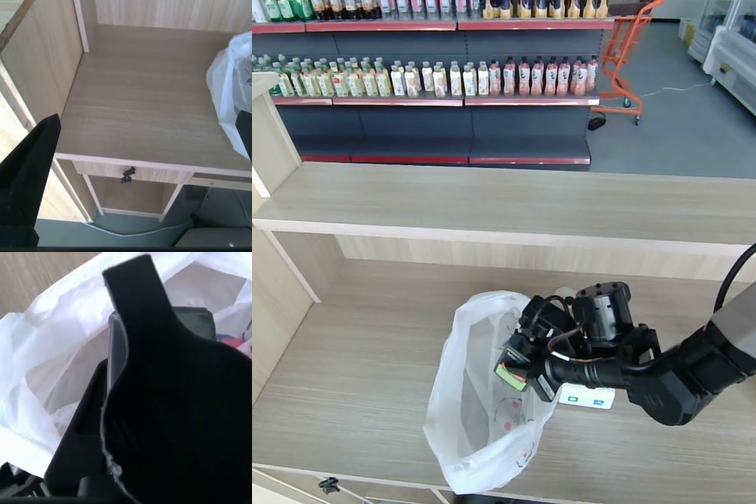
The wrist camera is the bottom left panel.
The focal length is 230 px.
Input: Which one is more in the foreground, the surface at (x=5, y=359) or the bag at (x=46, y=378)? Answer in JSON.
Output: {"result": "surface at (x=5, y=359)"}
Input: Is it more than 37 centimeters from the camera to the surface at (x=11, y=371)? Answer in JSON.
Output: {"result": false}
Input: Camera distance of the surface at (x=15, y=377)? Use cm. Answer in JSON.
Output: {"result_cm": 22.6}
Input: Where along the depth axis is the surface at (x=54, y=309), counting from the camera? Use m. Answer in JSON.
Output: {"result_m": 0.226}
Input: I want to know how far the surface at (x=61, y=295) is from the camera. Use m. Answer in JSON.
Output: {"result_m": 0.219}
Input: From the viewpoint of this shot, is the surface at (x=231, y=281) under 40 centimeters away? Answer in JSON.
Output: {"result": true}
